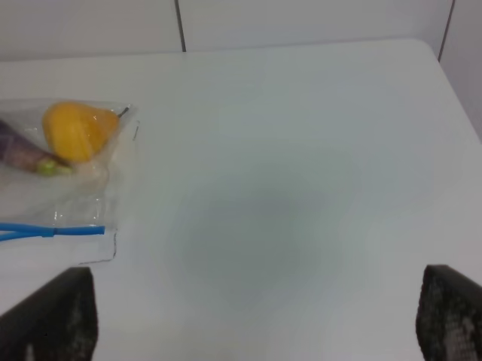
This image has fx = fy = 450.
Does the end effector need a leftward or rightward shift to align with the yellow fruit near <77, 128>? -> left
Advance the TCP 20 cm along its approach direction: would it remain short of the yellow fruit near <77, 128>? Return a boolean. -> true
